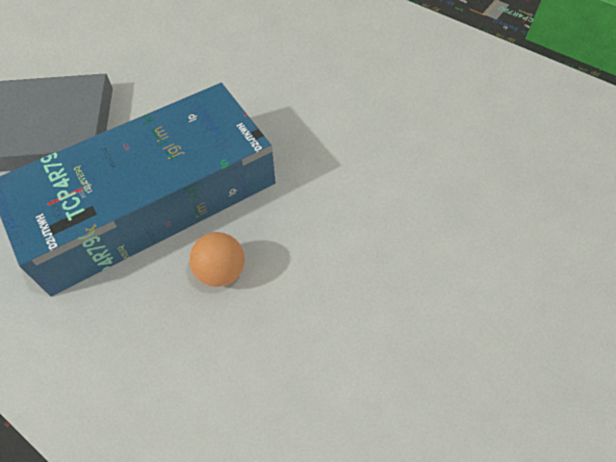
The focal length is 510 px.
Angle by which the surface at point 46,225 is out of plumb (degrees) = 90 degrees
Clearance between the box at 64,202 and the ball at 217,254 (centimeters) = 3.2 cm
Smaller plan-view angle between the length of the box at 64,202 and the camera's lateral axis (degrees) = 33 degrees
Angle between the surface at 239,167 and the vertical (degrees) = 0 degrees
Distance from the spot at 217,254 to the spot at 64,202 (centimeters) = 12.5 cm
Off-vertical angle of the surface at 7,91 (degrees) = 90 degrees
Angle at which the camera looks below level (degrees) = 58 degrees
